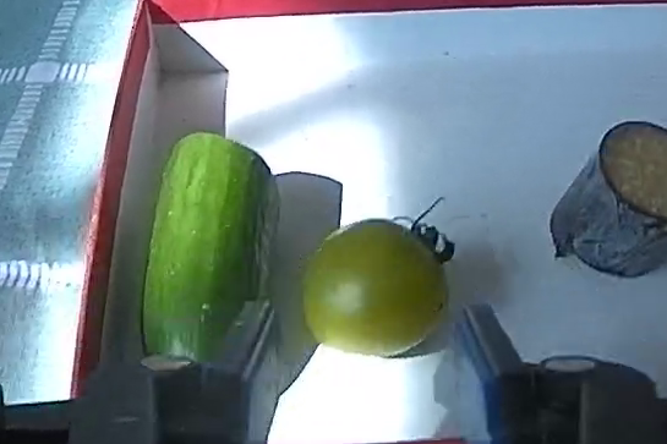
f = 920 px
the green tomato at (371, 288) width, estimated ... 1.4 in.
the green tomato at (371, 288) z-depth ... 8.3 in.
